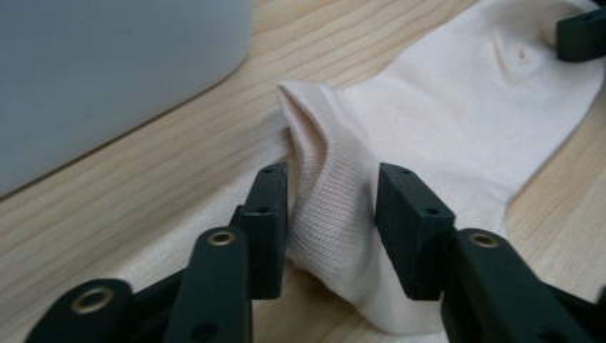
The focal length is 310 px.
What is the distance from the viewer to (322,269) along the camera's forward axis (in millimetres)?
85

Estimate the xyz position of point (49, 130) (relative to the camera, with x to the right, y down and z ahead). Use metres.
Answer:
(-0.078, -0.013, 0.095)

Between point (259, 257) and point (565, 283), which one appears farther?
point (565, 283)

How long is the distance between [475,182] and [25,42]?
0.454 feet

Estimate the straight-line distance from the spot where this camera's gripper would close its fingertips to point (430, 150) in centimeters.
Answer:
4.4

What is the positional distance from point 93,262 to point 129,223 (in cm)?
1.5

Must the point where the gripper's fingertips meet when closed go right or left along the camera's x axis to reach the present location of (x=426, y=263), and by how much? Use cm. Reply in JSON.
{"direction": "right", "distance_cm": 1.9}

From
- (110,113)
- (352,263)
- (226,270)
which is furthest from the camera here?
(110,113)

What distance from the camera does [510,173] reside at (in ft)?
0.402

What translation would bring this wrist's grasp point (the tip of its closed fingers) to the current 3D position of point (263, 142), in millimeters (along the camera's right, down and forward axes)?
(-26, -20, 15)

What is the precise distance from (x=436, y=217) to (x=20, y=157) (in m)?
0.121

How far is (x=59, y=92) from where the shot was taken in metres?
0.087

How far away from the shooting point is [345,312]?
0.099 metres

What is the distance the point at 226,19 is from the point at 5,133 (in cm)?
7.6

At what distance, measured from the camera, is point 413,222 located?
0.234 feet

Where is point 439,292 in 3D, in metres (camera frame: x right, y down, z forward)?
(0.032, 0.028, 0.073)

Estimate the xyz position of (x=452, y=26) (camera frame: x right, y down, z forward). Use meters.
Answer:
(0.077, -0.075, 0.159)

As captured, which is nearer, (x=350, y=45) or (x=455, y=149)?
(x=455, y=149)

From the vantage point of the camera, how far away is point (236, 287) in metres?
0.053

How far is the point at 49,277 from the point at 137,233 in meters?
0.027

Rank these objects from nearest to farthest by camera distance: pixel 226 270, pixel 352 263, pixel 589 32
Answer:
pixel 226 270, pixel 352 263, pixel 589 32

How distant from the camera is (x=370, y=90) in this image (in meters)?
0.132

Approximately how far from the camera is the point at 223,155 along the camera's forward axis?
12.3 cm

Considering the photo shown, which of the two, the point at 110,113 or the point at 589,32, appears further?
the point at 589,32

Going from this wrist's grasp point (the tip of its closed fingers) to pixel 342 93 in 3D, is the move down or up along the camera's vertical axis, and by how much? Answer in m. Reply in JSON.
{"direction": "up", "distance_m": 0.040}

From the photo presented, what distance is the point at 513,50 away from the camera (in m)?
0.160

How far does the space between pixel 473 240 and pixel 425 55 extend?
0.106m
